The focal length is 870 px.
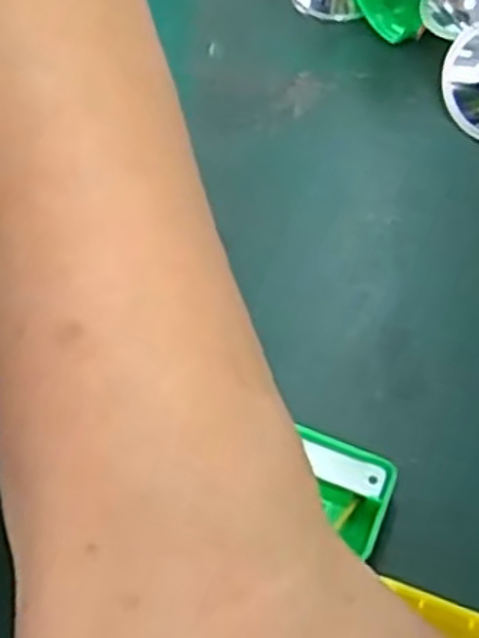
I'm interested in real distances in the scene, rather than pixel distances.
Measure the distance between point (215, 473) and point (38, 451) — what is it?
2.9 centimetres

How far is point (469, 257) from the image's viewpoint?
292mm

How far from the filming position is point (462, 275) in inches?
11.41

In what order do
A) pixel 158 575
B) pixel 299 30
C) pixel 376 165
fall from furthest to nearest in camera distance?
1. pixel 299 30
2. pixel 376 165
3. pixel 158 575

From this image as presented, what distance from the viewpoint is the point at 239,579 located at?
14.5 centimetres

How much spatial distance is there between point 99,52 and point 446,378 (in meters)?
0.151

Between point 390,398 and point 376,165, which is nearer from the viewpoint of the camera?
point 390,398

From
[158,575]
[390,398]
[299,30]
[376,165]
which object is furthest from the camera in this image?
[299,30]

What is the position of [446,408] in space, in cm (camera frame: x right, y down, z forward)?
(6.5, 2.7, 27.3)

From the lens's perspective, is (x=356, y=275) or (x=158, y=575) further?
(x=356, y=275)

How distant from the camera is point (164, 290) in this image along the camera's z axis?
0.163m

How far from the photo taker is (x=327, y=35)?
1.154ft

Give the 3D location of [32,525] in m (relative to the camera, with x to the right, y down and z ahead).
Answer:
(-0.033, 0.033, 0.149)

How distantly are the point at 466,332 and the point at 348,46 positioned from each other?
13.6cm

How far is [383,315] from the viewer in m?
0.288

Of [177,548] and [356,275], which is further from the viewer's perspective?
[356,275]

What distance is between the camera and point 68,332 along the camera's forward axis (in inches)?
6.00

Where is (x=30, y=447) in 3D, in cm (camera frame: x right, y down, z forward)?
(-3.4, 2.1, 15.1)

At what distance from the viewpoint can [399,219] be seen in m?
0.302

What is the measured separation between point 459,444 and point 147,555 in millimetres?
148

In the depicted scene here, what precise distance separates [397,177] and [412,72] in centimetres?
5.5

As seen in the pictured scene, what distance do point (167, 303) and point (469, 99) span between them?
183 millimetres

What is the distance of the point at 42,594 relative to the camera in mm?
146
